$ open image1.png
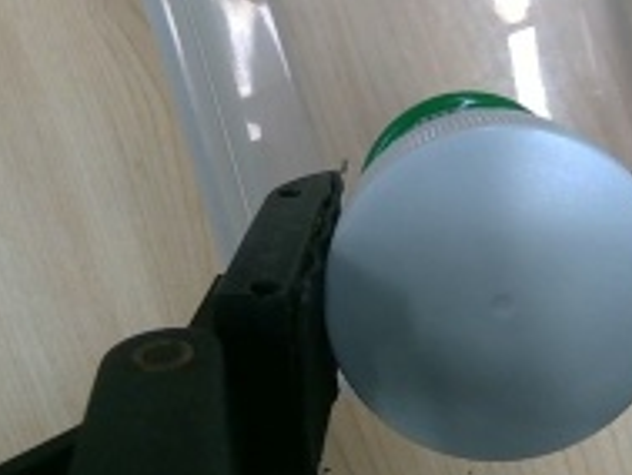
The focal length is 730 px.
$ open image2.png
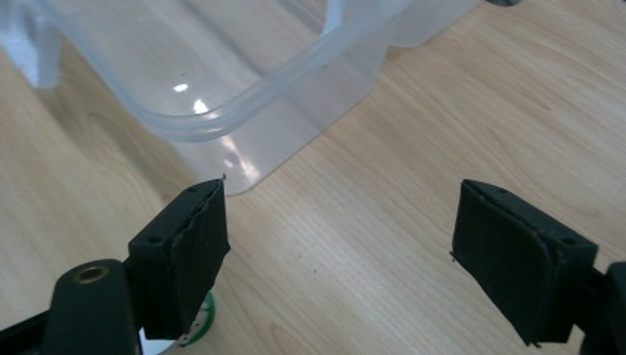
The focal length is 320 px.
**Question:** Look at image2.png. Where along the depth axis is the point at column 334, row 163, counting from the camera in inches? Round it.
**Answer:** ~10 in

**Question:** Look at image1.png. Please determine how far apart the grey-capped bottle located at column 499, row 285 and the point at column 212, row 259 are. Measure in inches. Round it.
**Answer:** ~6 in

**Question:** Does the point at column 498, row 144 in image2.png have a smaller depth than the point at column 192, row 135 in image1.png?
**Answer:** no

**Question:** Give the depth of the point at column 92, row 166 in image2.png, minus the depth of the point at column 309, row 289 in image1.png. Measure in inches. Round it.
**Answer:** 6 in

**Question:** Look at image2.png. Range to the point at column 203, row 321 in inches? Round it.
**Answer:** ~8 in

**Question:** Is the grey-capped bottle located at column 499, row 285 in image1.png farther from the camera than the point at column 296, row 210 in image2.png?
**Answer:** no

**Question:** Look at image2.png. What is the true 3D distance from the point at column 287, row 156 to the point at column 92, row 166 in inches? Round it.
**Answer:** ~6 in

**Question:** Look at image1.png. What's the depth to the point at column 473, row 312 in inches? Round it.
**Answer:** ~3 in

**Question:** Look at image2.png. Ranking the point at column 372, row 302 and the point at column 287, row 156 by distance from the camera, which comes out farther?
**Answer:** the point at column 287, row 156

